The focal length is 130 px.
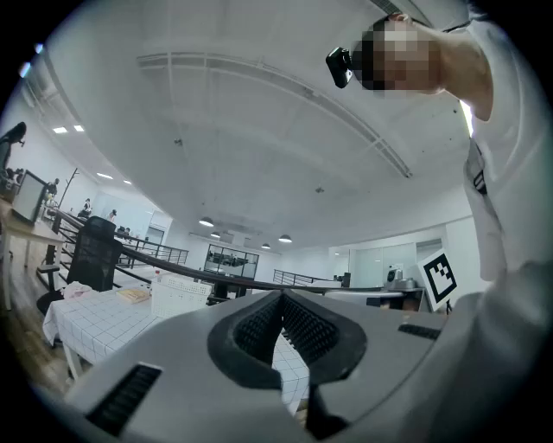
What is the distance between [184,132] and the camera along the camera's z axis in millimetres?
2287

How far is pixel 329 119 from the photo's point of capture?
176.7cm

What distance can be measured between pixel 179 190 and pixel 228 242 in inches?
152.13

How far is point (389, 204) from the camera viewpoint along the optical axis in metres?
2.774

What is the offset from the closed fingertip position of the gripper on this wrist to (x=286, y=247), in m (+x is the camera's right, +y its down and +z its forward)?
(0.528, 1.313, 7.113)

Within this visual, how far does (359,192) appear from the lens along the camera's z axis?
3269 millimetres

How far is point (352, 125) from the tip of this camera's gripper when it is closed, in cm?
249.1

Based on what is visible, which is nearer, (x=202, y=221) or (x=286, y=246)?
(x=202, y=221)

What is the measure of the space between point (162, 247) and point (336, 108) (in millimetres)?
6438

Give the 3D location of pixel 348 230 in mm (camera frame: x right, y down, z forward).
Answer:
(2288, 247, 3836)

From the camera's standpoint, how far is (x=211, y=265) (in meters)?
6.790

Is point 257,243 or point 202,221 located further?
point 257,243

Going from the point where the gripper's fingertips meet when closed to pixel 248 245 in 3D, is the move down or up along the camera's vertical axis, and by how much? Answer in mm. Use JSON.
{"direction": "down", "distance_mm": 1229}

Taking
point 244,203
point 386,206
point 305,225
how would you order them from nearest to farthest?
point 386,206
point 244,203
point 305,225

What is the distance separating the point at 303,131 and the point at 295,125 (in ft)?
0.623

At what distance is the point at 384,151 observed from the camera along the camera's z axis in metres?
1.814

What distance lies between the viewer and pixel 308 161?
275.6 cm

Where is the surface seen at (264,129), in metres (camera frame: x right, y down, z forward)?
(-0.233, -1.808, 2.188)

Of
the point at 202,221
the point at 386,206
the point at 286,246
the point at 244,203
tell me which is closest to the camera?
the point at 386,206

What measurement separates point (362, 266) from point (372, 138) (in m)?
4.481

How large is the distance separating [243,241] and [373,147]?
256.91 inches

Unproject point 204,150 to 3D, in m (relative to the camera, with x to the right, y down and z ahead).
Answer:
(-1.848, -1.855, 2.806)

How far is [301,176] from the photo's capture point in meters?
3.226

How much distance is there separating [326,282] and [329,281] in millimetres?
140

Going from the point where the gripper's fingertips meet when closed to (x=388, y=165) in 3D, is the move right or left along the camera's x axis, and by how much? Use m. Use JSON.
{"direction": "right", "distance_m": 2.457}

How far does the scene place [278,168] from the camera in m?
3.122

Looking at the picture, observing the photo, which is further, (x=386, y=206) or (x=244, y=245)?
(x=244, y=245)
